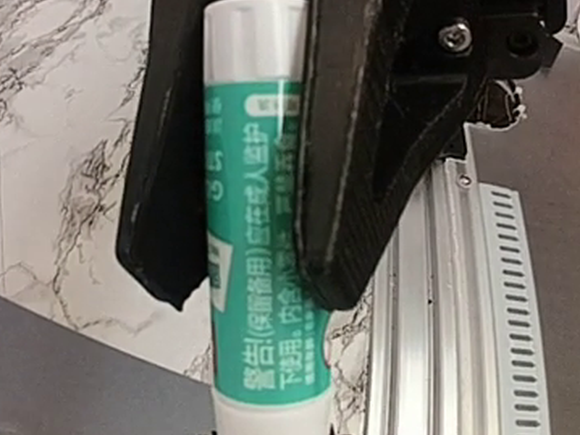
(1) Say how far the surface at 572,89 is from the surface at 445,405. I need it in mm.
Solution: 415 mm.
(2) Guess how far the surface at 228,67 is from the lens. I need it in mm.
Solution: 73 mm.
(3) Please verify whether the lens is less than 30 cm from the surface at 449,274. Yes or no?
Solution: No.
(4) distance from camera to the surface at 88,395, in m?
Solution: 0.286 m.
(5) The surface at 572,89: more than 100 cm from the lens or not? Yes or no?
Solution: No.
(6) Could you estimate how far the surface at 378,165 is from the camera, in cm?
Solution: 8.6 cm.
